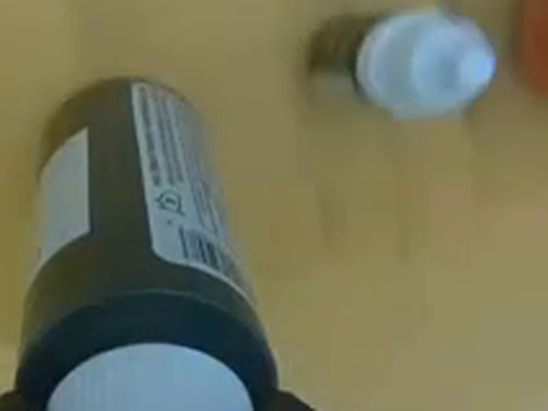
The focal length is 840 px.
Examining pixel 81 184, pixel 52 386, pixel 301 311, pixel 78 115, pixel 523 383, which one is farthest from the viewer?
pixel 523 383

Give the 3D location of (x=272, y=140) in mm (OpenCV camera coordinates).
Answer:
(-1, -14, 188)

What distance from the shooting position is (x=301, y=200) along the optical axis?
19.2 cm

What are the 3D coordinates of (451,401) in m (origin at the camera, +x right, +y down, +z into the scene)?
(0.042, 0.048, 0.216)

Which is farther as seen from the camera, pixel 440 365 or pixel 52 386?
pixel 440 365

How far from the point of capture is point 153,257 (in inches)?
4.12

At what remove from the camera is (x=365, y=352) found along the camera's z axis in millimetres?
206

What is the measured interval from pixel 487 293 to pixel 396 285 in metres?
0.02

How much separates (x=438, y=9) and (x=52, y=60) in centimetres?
8.2

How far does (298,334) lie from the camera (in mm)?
200

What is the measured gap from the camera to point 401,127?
19.7 cm

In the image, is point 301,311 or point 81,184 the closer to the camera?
point 81,184

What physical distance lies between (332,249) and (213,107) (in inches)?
1.69

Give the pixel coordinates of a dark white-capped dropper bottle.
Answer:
(138, 301)

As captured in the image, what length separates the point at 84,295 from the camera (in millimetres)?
98

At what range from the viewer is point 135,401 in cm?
8.8

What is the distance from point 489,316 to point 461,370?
0.048 ft

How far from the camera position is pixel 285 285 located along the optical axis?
0.642 ft
